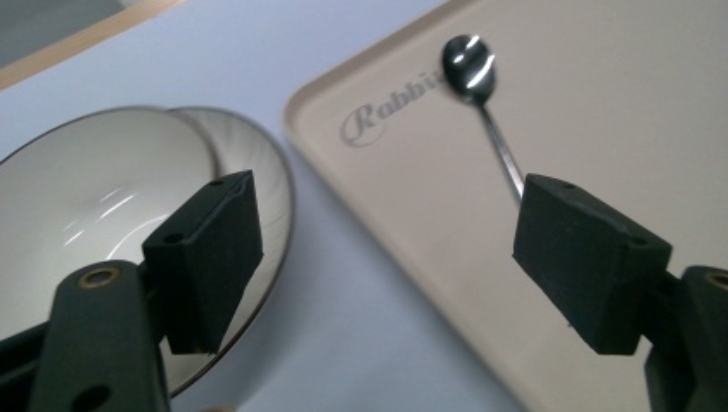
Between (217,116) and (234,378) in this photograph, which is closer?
(234,378)

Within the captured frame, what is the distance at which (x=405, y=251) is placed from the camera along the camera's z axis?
0.196 metres

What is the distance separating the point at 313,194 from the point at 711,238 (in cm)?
20.3

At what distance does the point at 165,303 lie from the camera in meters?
0.074

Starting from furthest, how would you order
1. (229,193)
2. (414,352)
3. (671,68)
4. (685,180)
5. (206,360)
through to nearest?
(671,68) > (685,180) > (414,352) > (206,360) > (229,193)

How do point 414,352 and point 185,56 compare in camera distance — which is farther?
point 185,56

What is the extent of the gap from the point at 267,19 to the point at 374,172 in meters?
0.213

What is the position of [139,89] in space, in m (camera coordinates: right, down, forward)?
(-0.189, -0.098, 0.314)

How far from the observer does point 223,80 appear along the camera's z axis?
30.3cm

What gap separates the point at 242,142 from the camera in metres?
0.226

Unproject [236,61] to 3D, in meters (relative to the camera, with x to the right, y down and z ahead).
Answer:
(-0.108, -0.122, 0.315)

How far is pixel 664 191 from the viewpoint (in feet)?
0.633

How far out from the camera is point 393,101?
0.844 ft

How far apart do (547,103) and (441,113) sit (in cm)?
6.6

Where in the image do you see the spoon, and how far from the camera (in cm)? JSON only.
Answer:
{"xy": [481, 94], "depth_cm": 24.4}

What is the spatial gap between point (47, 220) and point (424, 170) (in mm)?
193

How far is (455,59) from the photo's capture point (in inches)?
9.88

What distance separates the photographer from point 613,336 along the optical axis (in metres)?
0.076
